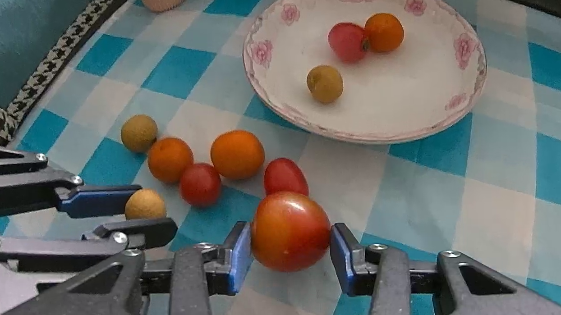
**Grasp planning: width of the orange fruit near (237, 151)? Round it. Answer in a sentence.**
The width of the orange fruit near (237, 151) is 3 cm.

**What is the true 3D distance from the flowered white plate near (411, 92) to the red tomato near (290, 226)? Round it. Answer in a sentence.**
Going straight from the flowered white plate near (411, 92) to the red tomato near (290, 226) covers 15 cm.

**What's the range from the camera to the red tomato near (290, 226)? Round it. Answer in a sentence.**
The camera is separated from the red tomato near (290, 226) by 13 cm.

